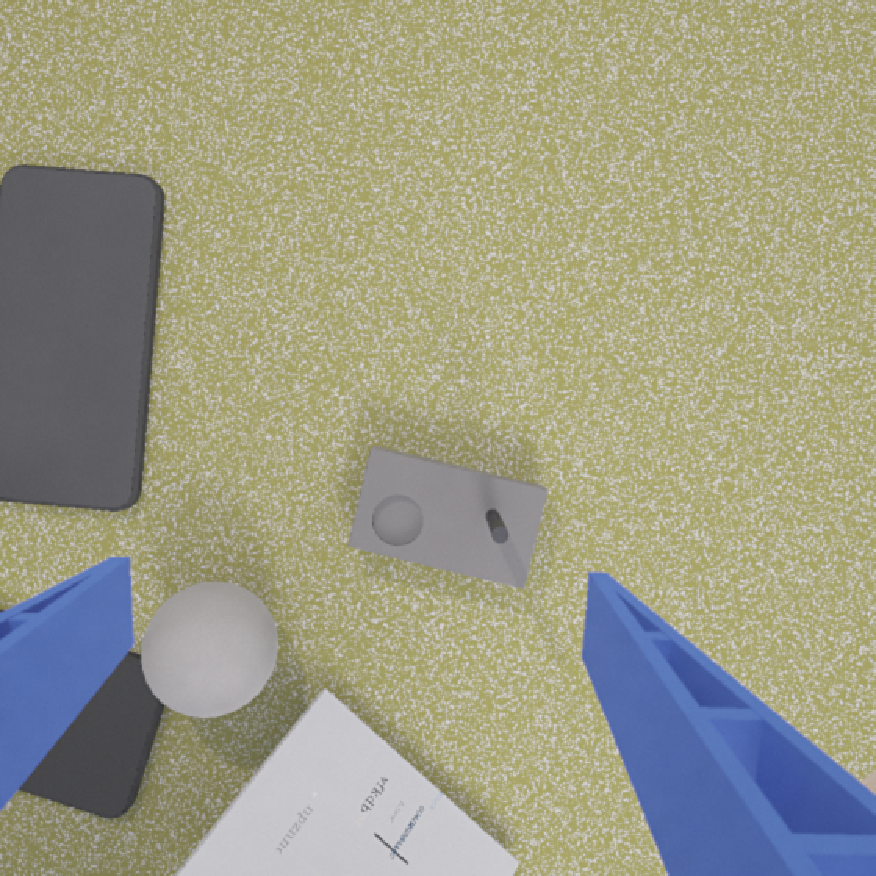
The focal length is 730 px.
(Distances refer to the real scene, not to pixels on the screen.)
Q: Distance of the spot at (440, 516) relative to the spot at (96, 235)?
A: approximately 205 millimetres
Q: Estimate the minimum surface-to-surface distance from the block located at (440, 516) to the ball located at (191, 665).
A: approximately 44 millimetres
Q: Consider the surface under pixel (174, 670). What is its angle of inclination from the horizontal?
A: approximately 11 deg
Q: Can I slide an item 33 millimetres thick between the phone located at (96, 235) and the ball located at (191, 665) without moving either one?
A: yes
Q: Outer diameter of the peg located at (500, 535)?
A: approximately 6 millimetres
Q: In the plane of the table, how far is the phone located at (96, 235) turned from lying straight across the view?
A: approximately 85 deg
